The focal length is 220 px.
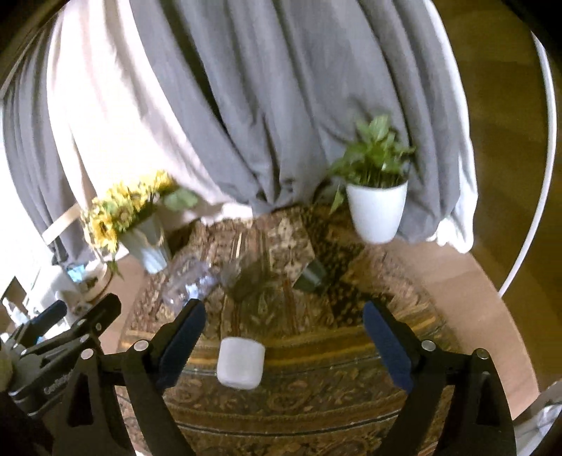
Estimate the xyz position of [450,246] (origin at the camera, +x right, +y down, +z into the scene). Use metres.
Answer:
(0.404, 0.015, 0.413)

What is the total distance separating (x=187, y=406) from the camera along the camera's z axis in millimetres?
246

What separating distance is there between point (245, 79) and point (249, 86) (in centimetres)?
2.1

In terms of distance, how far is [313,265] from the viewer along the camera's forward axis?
1.240 feet

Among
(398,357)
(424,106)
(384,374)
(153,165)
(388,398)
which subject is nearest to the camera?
(398,357)

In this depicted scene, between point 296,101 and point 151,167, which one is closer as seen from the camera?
point 296,101

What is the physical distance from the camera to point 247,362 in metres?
0.252

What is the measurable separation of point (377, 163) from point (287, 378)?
0.389 meters

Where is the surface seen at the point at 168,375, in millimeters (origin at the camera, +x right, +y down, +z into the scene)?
(-45, 53, 64)

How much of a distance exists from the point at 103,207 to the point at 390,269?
664mm

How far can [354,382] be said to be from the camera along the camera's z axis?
0.820 feet

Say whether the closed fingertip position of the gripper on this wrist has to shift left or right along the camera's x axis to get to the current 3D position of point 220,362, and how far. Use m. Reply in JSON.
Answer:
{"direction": "left", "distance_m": 0.090}

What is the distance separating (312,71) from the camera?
396 mm

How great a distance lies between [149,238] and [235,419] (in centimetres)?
46.5

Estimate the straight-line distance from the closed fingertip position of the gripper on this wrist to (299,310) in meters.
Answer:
0.267

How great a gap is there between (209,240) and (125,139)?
16.28 inches

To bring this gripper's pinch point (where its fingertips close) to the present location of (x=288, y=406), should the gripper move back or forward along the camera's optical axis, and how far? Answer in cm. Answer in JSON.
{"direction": "forward", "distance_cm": 11.0}

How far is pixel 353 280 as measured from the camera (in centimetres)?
40.8

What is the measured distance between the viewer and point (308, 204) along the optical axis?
599mm

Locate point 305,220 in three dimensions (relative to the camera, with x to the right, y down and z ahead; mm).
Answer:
(63, -57, 616)

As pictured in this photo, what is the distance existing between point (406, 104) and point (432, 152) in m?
0.105

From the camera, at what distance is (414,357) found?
60 mm

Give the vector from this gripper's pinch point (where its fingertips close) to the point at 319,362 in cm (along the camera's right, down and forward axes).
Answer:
(5.3, 14.9, 16.0)

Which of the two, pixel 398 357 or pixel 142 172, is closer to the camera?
pixel 398 357

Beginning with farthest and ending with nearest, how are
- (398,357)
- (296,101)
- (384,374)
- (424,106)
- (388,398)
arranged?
(296,101)
(424,106)
(384,374)
(388,398)
(398,357)

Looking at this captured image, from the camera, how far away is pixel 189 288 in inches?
15.51

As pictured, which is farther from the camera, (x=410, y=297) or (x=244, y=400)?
(x=410, y=297)
